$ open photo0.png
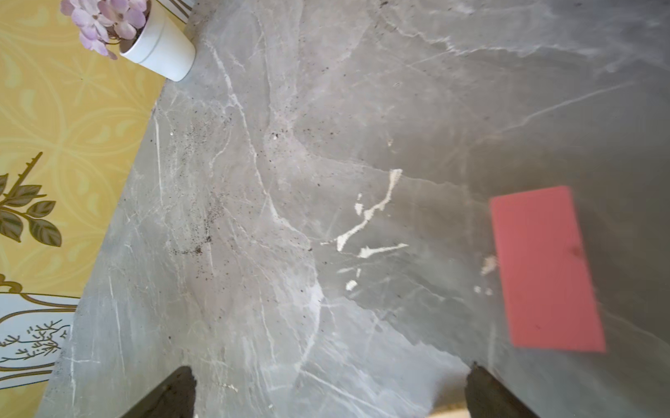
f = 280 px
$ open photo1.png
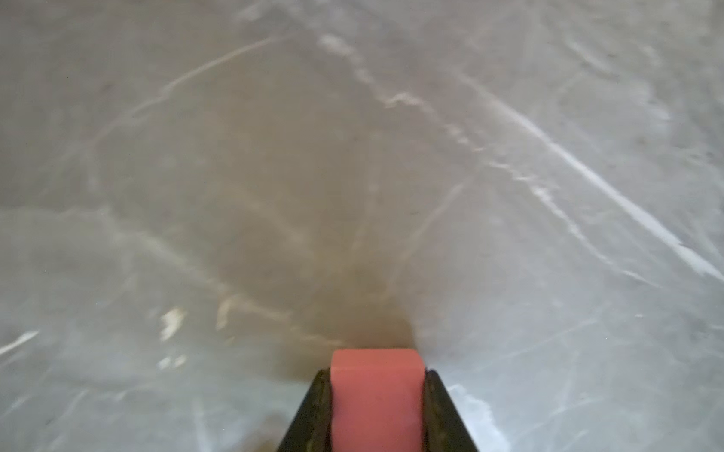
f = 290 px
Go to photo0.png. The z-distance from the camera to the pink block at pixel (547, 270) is 11.4 centimeters.
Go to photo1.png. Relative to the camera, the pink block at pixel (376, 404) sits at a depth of 8.2 centimeters.
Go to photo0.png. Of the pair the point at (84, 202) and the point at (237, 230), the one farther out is the point at (84, 202).
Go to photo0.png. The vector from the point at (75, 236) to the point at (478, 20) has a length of 51.5 centimeters.
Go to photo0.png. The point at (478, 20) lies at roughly 17.7 centimeters from the camera.
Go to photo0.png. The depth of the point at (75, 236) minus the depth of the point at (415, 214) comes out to 21.5 centimeters.
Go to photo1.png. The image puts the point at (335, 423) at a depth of 8.2 centimeters.
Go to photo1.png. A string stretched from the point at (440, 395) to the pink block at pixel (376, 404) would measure 1.8 centimeters.
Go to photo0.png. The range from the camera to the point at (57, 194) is 35.1 centimeters.
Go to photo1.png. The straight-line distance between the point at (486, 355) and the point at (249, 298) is 8.6 centimeters.
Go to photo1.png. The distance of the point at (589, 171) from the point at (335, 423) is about 11.9 centimeters.
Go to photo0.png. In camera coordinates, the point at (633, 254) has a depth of 11.5 centimeters.
